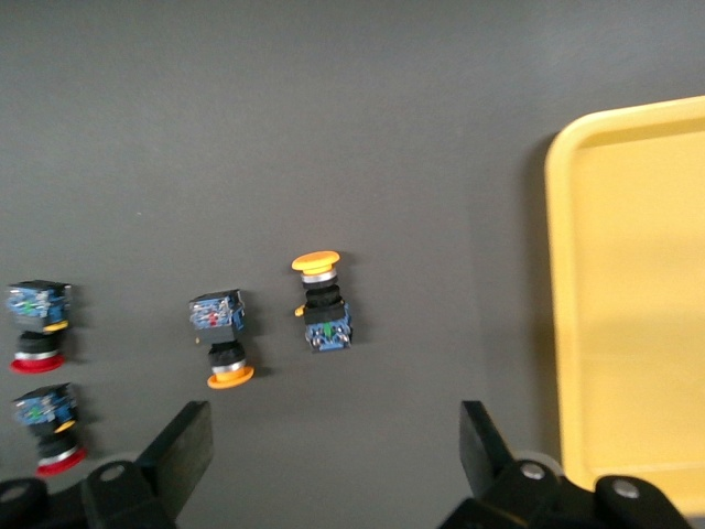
* **more distant of the point at column 30, row 501 / the point at column 175, row 312:** point at column 175, row 312
* **estimated depth of the tray near column 639, row 298 (centimetres):** 34.5
* **the point at column 629, row 303 depth estimate (centimetres):** 34.6
* **distance camera to the point at column 603, row 473 (centimetres):** 37.8
